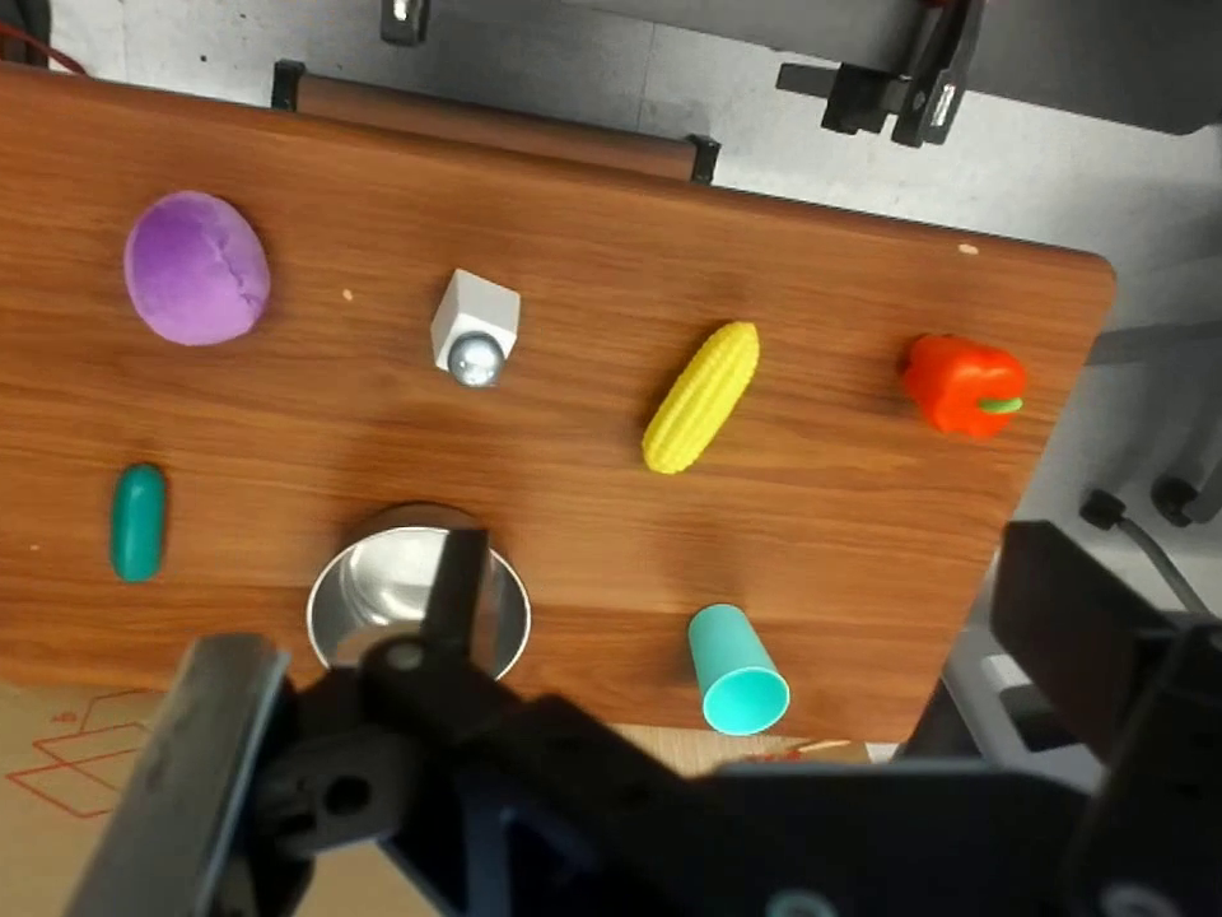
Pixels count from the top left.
For the cup at (x=742, y=685), the width is 44 mm.
The overall length of the cup at (x=742, y=685) works out to 78 mm.
Relative to the camera, the cup at (x=742, y=685) sits at a depth of 555 mm.
